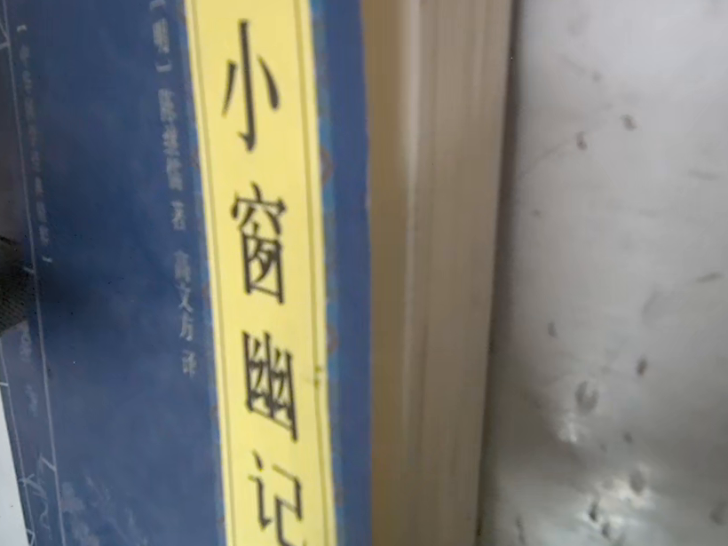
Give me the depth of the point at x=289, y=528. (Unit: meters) 0.091 meters
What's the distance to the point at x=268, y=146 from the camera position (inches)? 3.3 inches
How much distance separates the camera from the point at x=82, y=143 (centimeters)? 12.7 centimeters
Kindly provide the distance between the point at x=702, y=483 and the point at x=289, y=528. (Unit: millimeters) 59 millimeters
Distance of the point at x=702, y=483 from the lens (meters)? 0.072 meters
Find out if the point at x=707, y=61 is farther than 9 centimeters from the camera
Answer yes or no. no
